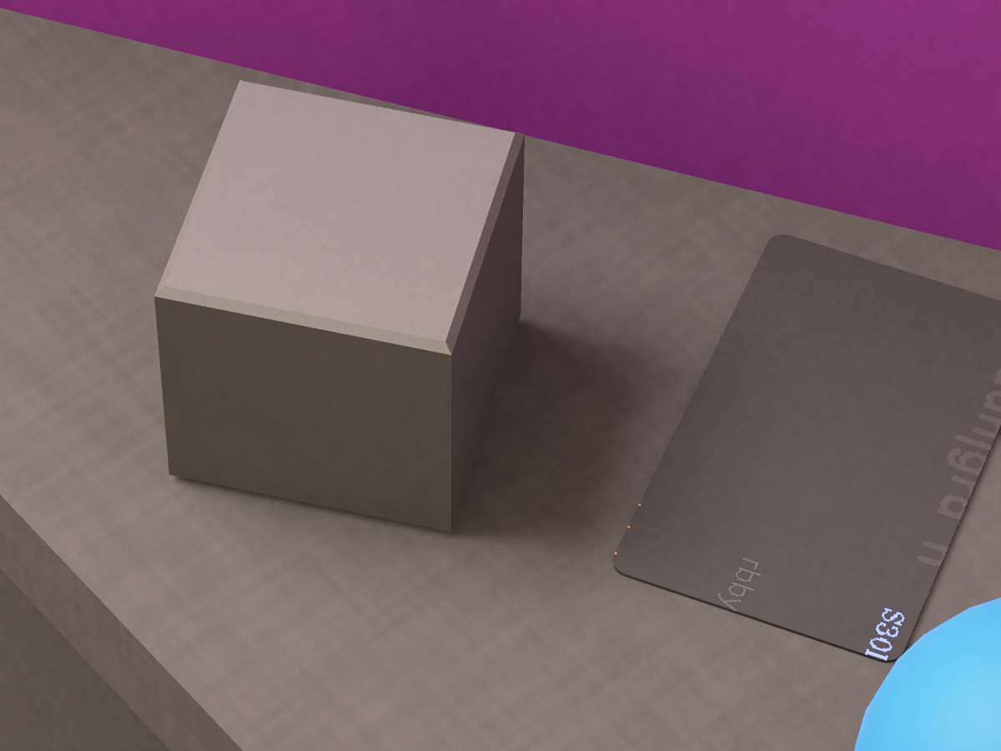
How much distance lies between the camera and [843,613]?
0.718m

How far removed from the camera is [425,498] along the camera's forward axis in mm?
722

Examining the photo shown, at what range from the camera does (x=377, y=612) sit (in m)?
0.718

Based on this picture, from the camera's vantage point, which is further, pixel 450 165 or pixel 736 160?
pixel 736 160

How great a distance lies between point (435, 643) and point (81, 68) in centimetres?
15.4

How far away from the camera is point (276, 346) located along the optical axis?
0.699 meters

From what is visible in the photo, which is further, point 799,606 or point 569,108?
point 569,108

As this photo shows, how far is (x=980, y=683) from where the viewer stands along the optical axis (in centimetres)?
63.7

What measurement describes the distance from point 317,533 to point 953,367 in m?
0.122

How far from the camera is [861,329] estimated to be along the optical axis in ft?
2.490

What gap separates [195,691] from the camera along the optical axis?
0.708m

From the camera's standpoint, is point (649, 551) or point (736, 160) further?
point (736, 160)

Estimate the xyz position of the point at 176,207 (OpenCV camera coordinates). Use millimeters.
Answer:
(-61, -32, 777)

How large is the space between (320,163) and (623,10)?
7.4 centimetres

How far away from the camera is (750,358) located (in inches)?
29.69

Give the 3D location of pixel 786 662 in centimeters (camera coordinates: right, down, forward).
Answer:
(5.0, 5.0, 71.2)

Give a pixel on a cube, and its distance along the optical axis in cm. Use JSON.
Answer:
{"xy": [342, 304], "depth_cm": 69.4}

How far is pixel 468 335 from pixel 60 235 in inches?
4.16
